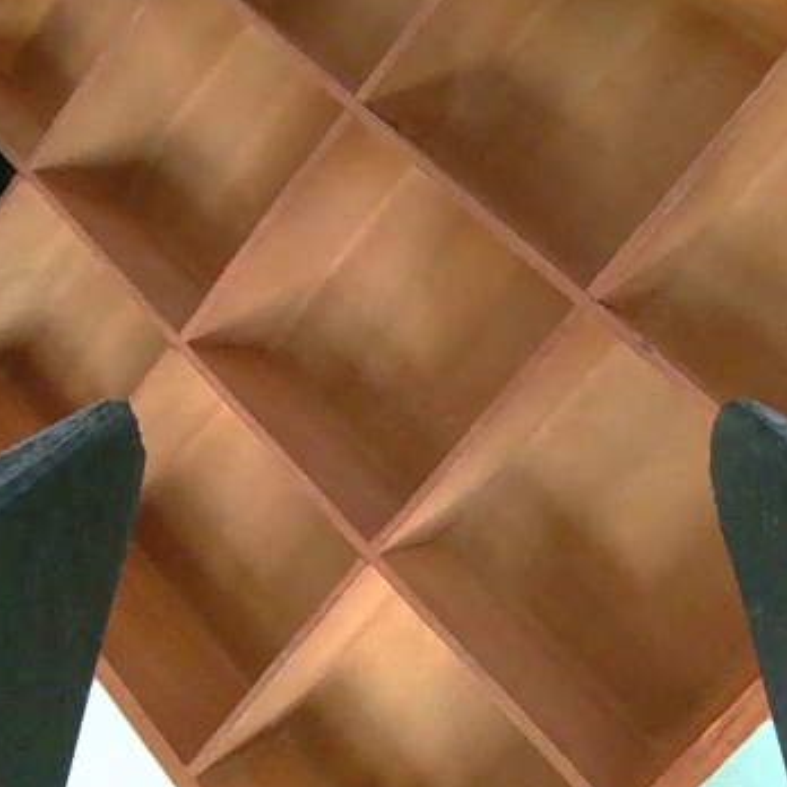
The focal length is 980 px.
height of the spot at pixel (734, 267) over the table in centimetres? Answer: 0.0
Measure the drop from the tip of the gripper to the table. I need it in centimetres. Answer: 13.5
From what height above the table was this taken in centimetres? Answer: 27.2
